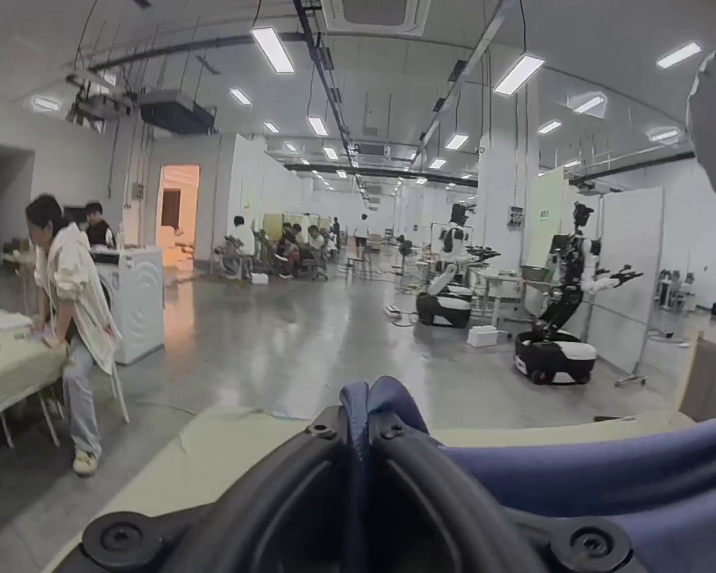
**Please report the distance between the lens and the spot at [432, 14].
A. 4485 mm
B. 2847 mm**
A. 4485 mm

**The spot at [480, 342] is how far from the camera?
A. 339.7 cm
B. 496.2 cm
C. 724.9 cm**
A. 339.7 cm

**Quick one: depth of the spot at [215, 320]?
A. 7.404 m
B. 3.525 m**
B. 3.525 m

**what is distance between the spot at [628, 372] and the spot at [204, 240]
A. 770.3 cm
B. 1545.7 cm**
A. 770.3 cm

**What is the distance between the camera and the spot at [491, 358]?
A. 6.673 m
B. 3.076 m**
B. 3.076 m

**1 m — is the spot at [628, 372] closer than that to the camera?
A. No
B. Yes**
A. No

